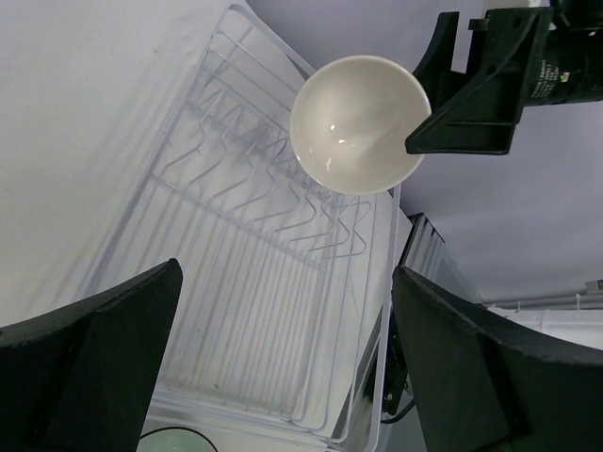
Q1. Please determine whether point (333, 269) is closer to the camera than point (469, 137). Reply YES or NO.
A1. NO

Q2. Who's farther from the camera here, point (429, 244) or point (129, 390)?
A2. Point (429, 244)

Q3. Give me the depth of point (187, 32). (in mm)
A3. 485 millimeters

